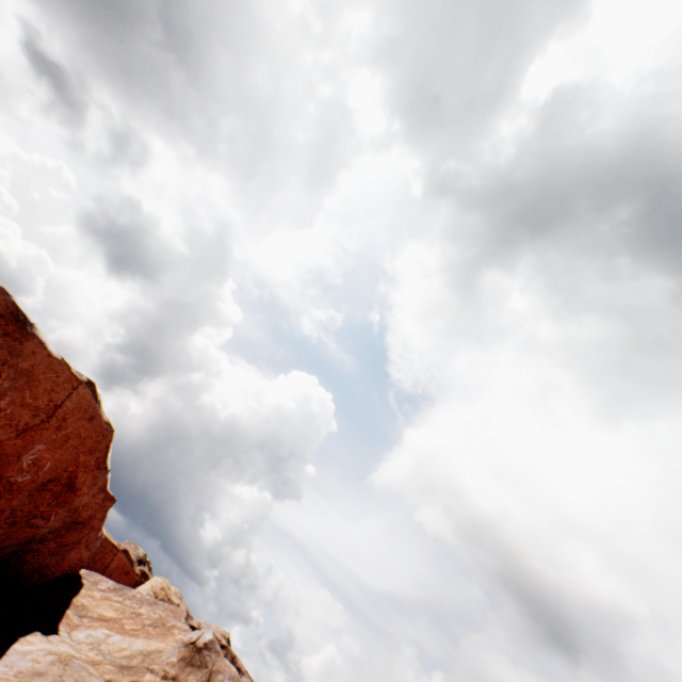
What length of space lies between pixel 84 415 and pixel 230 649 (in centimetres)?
4689

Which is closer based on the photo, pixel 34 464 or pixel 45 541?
pixel 34 464

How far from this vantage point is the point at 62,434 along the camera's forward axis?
1636 centimetres

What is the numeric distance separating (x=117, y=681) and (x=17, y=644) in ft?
17.2

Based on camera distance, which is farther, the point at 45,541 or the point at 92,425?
the point at 45,541

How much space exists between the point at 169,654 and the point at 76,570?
12389 mm

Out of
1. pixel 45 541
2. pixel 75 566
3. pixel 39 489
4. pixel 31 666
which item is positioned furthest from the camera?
pixel 75 566

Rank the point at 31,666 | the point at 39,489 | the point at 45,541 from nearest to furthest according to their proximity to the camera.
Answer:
the point at 31,666 < the point at 39,489 < the point at 45,541

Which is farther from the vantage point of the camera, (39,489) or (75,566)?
(75,566)

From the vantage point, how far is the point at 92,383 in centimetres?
1705

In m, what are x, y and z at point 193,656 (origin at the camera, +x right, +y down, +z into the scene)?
(-8.16, 17.47, 18.86)

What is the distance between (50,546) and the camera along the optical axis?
22.6 meters

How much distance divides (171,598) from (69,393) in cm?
3906

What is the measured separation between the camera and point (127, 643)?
1998 cm

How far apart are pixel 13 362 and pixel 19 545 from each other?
14.5 metres

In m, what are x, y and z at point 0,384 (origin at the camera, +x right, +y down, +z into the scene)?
(-13.09, 1.66, 13.11)

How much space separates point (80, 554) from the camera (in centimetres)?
2508

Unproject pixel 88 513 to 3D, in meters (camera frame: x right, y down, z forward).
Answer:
(-16.95, 11.58, 22.94)

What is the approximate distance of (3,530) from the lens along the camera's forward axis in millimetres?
17688

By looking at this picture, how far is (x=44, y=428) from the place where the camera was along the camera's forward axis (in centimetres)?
1551

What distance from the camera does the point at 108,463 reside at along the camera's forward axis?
21.2 meters

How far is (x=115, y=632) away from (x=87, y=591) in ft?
17.4

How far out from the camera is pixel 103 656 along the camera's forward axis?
18.0 metres
